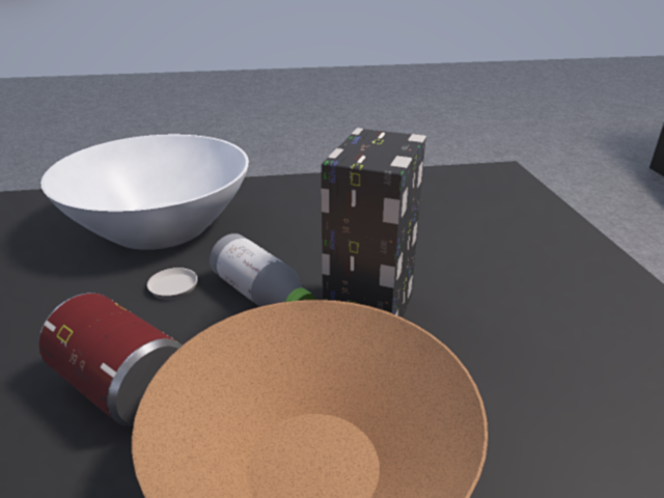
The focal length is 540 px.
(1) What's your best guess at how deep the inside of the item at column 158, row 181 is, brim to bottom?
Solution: Around 0.08 m
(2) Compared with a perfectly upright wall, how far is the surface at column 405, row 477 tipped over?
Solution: Around 47°
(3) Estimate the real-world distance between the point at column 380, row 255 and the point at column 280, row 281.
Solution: Around 0.12 m
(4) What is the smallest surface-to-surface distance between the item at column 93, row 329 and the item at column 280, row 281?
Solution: Around 0.11 m
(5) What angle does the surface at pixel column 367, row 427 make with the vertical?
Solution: Around 49°
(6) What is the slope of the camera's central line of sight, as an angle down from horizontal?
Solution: Around 31°
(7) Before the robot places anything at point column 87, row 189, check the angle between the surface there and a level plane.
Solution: Around 53°
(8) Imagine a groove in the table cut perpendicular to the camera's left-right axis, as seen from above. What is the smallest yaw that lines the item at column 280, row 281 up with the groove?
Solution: Around 42°
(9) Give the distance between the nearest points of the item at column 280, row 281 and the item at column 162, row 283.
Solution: Around 0.02 m
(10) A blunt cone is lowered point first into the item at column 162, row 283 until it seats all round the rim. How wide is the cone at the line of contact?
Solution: Around 0.05 m
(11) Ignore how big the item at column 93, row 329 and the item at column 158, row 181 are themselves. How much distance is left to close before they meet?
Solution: Around 0.12 m
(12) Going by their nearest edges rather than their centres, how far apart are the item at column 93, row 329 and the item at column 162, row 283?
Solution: Around 0.07 m
